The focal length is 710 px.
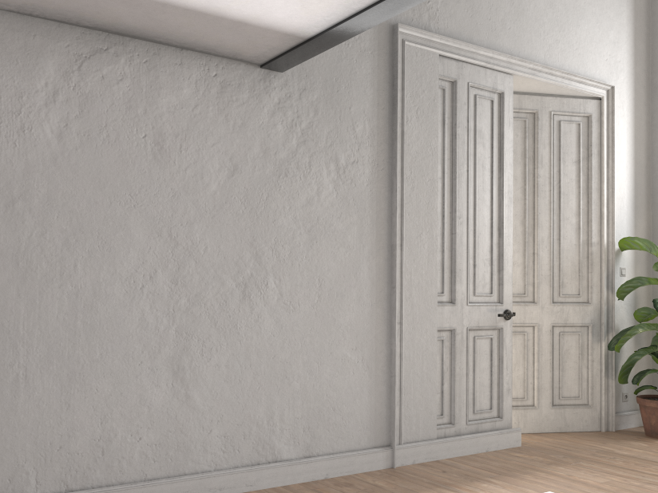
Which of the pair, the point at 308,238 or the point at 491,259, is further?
the point at 491,259

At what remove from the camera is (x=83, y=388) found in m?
3.53

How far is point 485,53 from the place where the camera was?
17.2 feet

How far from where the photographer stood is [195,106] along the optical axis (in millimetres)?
3952

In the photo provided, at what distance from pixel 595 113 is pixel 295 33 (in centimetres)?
337

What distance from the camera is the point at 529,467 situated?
458 cm

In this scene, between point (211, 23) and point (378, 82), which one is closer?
point (211, 23)

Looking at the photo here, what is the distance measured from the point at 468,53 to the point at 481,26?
26 centimetres

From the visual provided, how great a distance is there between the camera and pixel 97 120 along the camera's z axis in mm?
3646

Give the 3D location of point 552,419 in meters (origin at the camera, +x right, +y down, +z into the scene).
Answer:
(1.84, 1.43, 5.78)

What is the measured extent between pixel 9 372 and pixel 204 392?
3.31 ft

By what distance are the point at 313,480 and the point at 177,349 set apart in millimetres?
1189

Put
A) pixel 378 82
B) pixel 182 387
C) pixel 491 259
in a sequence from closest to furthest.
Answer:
1. pixel 182 387
2. pixel 378 82
3. pixel 491 259

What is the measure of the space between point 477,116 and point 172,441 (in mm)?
3136

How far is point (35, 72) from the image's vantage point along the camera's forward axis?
349 centimetres

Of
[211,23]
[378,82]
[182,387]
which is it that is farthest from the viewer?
[378,82]

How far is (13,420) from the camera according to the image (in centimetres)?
334

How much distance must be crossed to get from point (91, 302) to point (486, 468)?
270cm

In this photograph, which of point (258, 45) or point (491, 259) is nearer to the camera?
point (258, 45)

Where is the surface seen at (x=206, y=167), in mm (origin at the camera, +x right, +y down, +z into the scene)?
(-682, -437, 3969)

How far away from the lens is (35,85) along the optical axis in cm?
349

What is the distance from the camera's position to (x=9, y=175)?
11.1ft

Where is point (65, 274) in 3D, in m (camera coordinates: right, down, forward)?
(-1.31, 0.14, 3.51)
